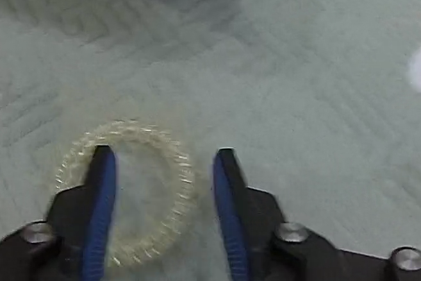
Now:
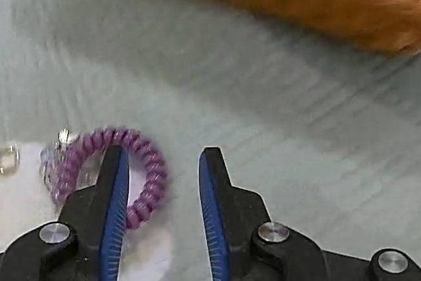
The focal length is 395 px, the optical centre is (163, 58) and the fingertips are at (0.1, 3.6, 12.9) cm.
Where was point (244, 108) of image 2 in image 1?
out of view
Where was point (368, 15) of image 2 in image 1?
out of view
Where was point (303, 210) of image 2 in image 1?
[39, 91]
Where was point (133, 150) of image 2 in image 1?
out of view
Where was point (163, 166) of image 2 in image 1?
out of view
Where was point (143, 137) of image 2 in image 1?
out of view
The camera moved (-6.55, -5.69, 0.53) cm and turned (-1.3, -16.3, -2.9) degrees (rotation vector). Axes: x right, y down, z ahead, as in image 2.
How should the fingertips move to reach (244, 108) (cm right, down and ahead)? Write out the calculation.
Match in image 1: out of view, so can't triangulate
Depth ≈ 19.0 cm
Right of the camera = (x - centre x) * depth / focal length = (244 - 163) * 19.0 / 395 = 3.9 cm
Down from the camera = (y - centre y) * depth / focal length = (108 - 58) * 19.0 / 395 = 2.4 cm
Offset = (right, down, depth) - fingertips = (3.9, 2.4, 19.0) - (0.1, 3.6, 12.9) = (3.8, -1.2, 6.1) cm
Between the fingers? no
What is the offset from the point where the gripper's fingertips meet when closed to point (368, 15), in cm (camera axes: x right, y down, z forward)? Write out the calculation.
Match in image 1: out of view, so can't triangulate
Depth ≈ 15.4 cm
Right of the camera ≈ 8.9 cm
Down from the camera ≈ -1.8 cm
Offset = (right, down, depth) - fingertips = (8.9, -1.8, 15.4) - (0.1, 3.6, 12.9) = (8.8, -5.4, 2.5) cm
Between the fingers? no
